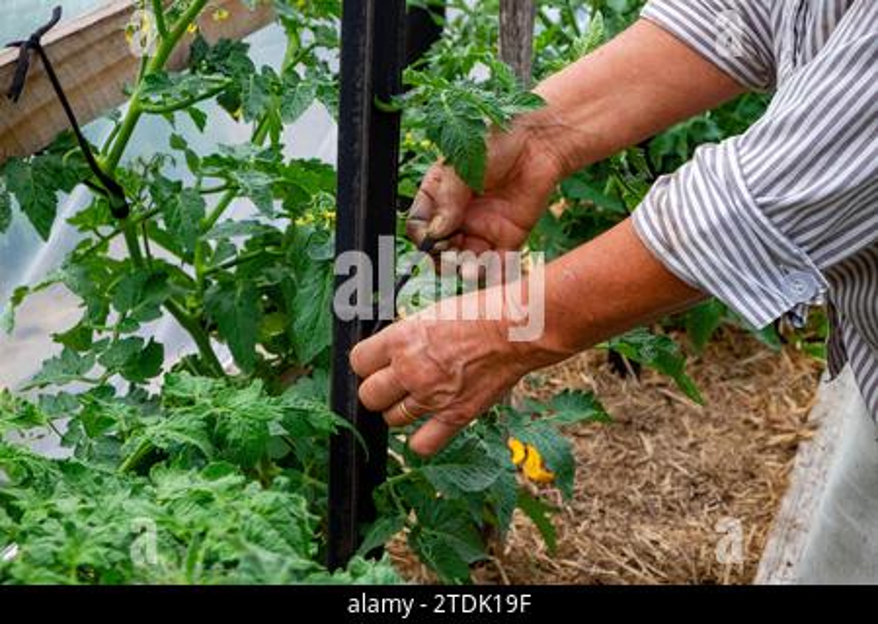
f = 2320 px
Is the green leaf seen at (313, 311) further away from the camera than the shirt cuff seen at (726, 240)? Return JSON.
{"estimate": true}
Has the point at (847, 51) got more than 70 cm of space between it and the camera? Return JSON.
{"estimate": true}
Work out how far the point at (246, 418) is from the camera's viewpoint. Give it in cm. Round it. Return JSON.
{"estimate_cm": 166}
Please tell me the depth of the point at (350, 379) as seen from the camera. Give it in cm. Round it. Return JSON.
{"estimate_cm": 180}
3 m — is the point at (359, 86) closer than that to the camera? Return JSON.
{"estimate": true}
